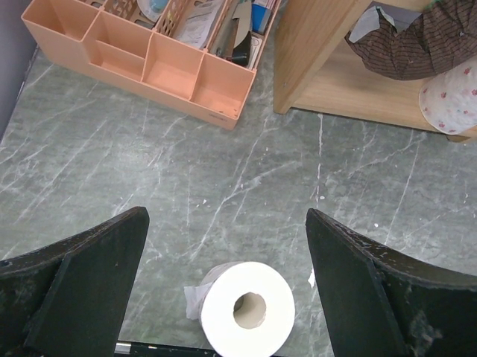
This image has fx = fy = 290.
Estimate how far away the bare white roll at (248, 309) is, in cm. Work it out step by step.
True span: about 13.5 cm
Edges: (187, 309), (294, 309)
Span in the image = 294 - 187 = 107 px
Distance = focal length * true span / span in the image = 290 * 13.5 / 107 = 36.6 cm
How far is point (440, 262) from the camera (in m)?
0.526
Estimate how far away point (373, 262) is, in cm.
7.9
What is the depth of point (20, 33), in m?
0.460
